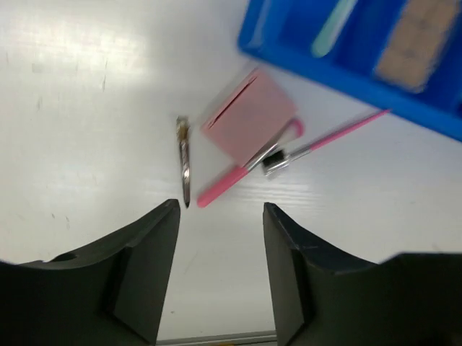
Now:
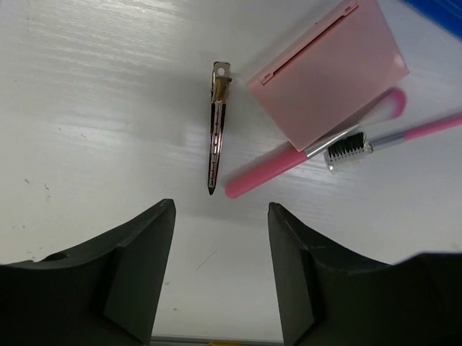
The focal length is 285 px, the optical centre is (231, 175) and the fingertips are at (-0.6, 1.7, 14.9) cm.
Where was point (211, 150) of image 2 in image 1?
[182, 175]
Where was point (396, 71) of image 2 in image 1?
[291, 109]
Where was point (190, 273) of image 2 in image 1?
[180, 275]
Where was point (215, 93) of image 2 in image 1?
[180, 137]
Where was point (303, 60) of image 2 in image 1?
[232, 110]
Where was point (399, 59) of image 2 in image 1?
[290, 102]
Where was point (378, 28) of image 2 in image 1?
[272, 87]
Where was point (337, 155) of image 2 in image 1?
[271, 166]
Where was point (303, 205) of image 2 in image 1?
[254, 206]
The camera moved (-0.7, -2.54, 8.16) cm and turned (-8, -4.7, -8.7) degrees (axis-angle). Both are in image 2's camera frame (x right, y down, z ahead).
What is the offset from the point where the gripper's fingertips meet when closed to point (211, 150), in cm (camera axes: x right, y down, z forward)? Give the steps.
Match in image 1: (182, 175)
Lens distortion: small
With the camera's turn undone = (182, 175) rotated by (8, 4.7, 8.7) degrees = (209, 130)
Shift in y = 130 - 150 = -20 px
Pixels from centre = 130 - 175 = -45 px
Depth = (focal length * move down - pixels from centre * move ahead) / shift = (285 * (-2.54) - (-45) * 8.16) / (-20) = (-723.9 - (-367.2)) / (-20) = -356.7 / (-20) = 17.8 cm
Right of the camera = (x - centre x) * depth / focal length = (211 - 231) * 17.8 / 285 = -1.2 cm
Down from the camera = (y - centre y) * depth / focal length = (150 - 175) * 17.8 / 285 = -1.6 cm
From the fingertips = (right, down, depth) - fingertips = (-1.2, -1.6, 17.8) - (-0.6, 1.7, 14.9) = (-0.6, -3.3, 2.9) cm
Between the fingers? no
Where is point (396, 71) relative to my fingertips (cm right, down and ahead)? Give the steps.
Match in image 1: (291, 109)
Lens distortion: small
With the camera's turn undone = (291, 109) rotated by (8, 4.7, 8.7) degrees = (332, 76)
Shift in x = 332 - 396 = -64 px
Pixels from centre = 332 - 231 = 101 px
Depth = (focal length * move right - pixels from centre * move ahead) / shift = (285 * (-0.7) - 101 * 8.16) / (-64) = (-199.5 - 824.16) / (-64) = -1023.66 / (-64) = 16.0 cm
Right of the camera ~ 9.5 cm
Down from the camera ~ -5.9 cm
From the fingertips = (right, down, depth) - fingertips = (9.5, -5.9, 16.0) - (-0.6, 1.7, 14.9) = (10.1, -7.6, 1.1) cm
Between the fingers? no
